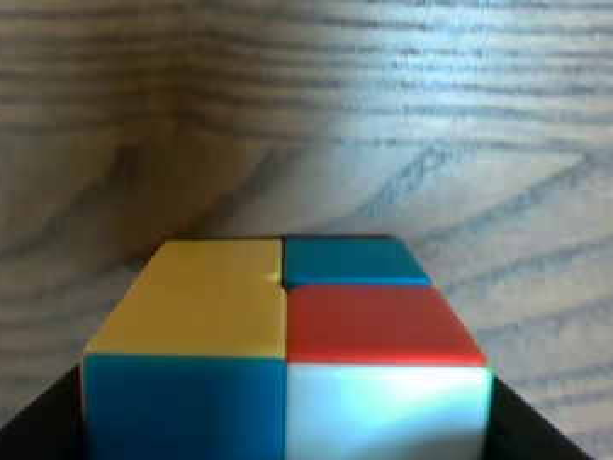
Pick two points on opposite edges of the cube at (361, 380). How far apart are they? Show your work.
Real span ≈ 2.5 cm
Edges: (287, 380), (491, 380)
Span in the image = 491 - 287 = 204 px
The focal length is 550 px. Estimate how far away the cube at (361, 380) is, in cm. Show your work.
Distance from the camera = focal length · real span / span in the image = 550 · 2.5 / 204 = 6.7 cm
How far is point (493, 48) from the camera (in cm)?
11.1
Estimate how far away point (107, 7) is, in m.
0.11
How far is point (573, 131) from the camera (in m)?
0.11
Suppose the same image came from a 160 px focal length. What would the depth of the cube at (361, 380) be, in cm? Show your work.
Distance from the camera = focal length · real span / span in the image = 160 · 2.5 / 204 = 2.0 cm
